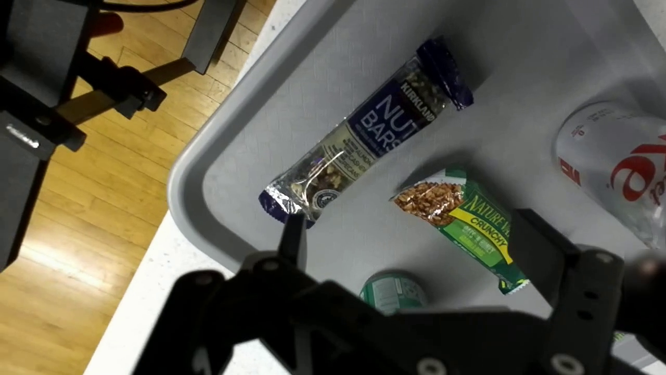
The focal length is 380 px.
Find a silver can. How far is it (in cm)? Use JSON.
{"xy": [611, 137], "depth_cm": 21.1}
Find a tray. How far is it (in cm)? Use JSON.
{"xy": [551, 55], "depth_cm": 23.3}
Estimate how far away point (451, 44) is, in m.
0.232
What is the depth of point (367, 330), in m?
0.079
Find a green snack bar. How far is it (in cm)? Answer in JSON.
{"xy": [447, 199], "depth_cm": 25.7}
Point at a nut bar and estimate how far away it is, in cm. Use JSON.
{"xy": [403, 105], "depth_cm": 23.0}
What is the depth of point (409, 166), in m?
0.269
